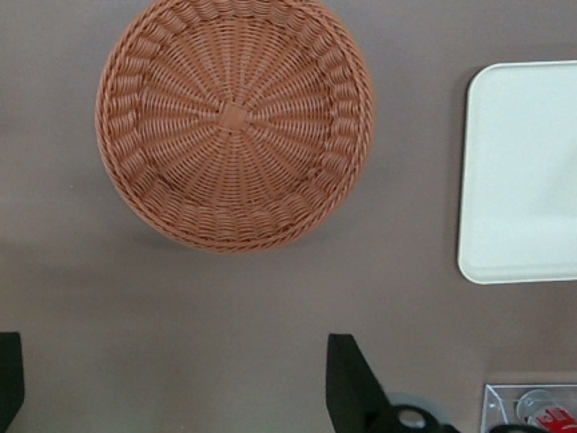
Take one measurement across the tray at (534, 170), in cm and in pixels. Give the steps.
Real size ≈ 27.0 cm
Edge pixels: (548, 62), (548, 281)
Size in the image = 281 − 62 = 219 px
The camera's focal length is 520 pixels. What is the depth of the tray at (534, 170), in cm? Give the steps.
Distance from the camera = focal length × real size / size in the image = 520 × 27.0 / 219 = 64.1 cm
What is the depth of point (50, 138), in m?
0.609
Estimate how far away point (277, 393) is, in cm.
68.3
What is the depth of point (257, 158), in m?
0.598
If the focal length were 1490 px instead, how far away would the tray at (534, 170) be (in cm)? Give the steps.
Distance from the camera = focal length × real size / size in the image = 1490 × 27.0 / 219 = 183.7 cm
